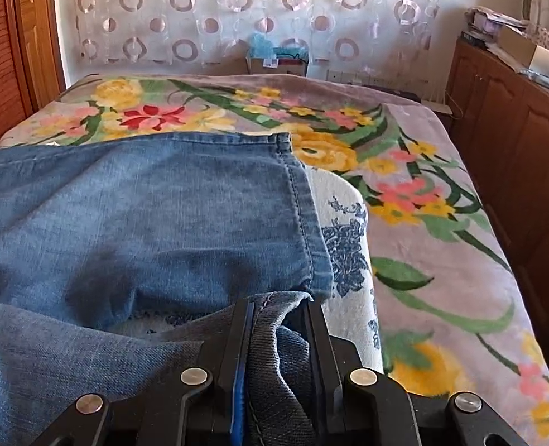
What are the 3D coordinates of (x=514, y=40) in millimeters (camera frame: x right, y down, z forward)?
(1137, -877, 1206)

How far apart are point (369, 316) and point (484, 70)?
5.948ft

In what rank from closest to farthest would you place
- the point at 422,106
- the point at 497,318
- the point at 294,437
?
1. the point at 294,437
2. the point at 497,318
3. the point at 422,106

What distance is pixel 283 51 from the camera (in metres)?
1.755

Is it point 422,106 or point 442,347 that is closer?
point 442,347

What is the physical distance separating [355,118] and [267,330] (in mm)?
1064

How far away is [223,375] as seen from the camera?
7.8 cm

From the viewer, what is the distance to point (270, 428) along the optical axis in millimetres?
82

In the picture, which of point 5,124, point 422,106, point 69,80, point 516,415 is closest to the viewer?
point 516,415

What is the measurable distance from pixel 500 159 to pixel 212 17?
1.672 metres

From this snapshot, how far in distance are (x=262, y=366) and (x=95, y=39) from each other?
2.345 meters

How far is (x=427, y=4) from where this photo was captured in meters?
1.530

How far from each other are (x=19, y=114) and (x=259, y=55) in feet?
4.037

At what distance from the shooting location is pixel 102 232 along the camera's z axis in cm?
19.9

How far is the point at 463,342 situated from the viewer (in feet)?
1.506

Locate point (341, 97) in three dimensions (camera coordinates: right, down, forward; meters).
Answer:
(0.236, -0.447, 1.172)

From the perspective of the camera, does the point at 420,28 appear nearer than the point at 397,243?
No

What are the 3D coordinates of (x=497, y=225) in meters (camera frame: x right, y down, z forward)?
(0.981, 0.005, 1.312)

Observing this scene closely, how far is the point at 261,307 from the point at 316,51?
198.8 centimetres

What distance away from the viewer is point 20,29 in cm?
89.9

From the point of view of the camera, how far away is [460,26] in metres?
1.582

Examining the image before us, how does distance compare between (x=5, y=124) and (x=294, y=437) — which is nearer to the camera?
(x=294, y=437)

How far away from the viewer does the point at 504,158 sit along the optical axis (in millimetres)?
1292
